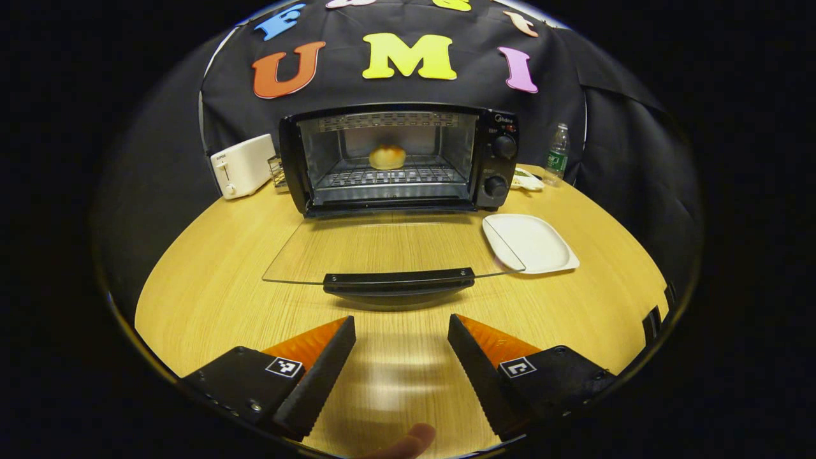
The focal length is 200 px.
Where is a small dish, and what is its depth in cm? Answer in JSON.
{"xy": [528, 180], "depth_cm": 43.3}
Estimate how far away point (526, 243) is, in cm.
25.8
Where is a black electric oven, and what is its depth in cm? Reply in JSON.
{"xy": [498, 159], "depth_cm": 24.7}
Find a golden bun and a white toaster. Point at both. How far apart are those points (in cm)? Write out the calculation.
Golden bun: at (387, 156), depth ≈ 33.2 cm
White toaster: at (243, 166), depth ≈ 35.0 cm
Gap across the image ≈ 36.5 cm
Depth gap = 35.0 − 33.2 = 1.8 cm
Distance = √(gap across the image² + depth gap²) = √(36.5² + 1.8²) = 36.5 cm
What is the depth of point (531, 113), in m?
0.576
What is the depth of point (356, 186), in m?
0.302
